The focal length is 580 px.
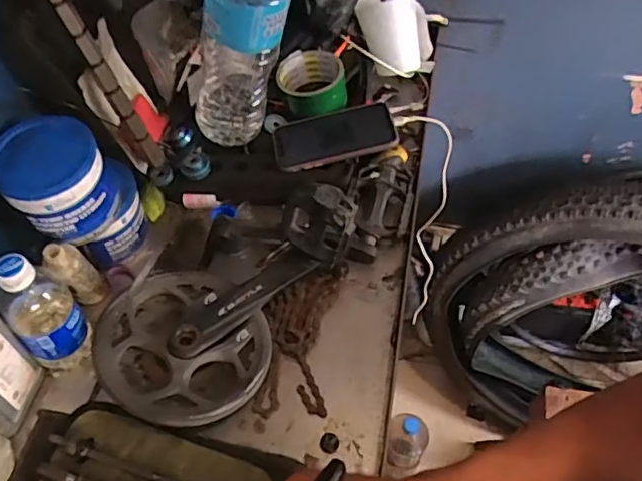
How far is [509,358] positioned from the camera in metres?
1.404

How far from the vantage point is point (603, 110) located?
3.346ft

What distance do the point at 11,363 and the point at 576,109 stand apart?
0.954 metres

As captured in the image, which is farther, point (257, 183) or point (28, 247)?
point (257, 183)

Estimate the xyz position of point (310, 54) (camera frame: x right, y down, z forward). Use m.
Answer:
(-0.014, -0.244, 0.756)

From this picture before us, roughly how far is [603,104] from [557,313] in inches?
23.06

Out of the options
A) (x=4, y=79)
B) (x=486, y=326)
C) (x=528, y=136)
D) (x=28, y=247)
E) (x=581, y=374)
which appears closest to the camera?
(x=4, y=79)

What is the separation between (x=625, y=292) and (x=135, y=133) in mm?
1082

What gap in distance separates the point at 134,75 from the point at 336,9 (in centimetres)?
28.4

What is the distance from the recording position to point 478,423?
141.6 centimetres

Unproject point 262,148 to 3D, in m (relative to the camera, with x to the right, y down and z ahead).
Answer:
(-0.076, -0.119, 0.750)

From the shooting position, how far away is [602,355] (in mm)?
1472

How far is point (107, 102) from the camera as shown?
0.632m

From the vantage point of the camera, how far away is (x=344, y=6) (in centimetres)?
78.5

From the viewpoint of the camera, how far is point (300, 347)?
0.625 m

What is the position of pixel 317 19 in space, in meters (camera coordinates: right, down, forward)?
(-0.005, -0.312, 0.815)

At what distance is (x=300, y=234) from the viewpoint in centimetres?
65.8

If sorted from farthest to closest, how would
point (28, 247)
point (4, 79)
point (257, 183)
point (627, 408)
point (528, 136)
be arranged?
point (528, 136)
point (257, 183)
point (28, 247)
point (4, 79)
point (627, 408)

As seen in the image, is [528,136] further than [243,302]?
Yes

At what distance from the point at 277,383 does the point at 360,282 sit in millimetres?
153

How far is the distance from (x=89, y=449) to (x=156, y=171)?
13.04 inches

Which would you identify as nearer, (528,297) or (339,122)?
(339,122)

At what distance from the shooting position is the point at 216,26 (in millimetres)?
590
